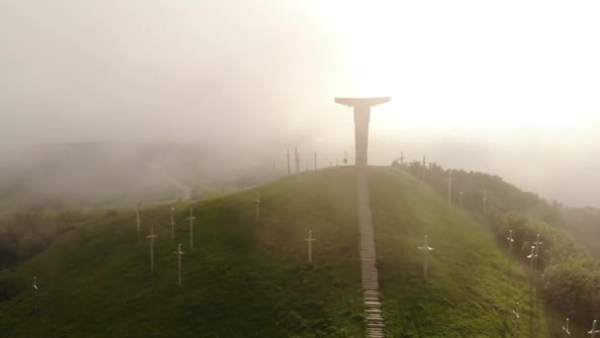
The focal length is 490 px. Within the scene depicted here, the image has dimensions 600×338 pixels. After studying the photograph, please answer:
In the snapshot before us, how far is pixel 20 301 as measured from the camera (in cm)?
7219

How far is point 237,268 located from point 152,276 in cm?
1230

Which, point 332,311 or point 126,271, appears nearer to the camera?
point 332,311

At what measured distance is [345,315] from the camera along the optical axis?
55062 millimetres

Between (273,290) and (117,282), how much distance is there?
78.0 feet

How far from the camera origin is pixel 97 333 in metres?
59.3

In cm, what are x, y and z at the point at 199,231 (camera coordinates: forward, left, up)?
(7944, 1608, -1006)

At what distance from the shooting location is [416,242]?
7106cm

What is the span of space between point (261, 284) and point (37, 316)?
102 ft

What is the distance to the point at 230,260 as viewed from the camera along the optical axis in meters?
69.3

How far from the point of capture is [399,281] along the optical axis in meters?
61.2

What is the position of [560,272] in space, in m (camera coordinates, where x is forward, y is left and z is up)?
(64.50, -33.89, -13.44)

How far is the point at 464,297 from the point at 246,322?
2609 cm

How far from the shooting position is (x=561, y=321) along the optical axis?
5925 centimetres

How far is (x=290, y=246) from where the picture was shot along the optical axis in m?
70.7

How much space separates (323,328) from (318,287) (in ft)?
25.3

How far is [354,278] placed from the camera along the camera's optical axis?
61.8 meters

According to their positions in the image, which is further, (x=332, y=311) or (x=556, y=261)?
(x=556, y=261)

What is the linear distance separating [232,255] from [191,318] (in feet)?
45.3

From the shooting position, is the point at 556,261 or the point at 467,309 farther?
the point at 556,261

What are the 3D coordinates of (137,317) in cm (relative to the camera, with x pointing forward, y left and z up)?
(6028, 1977, -1809)
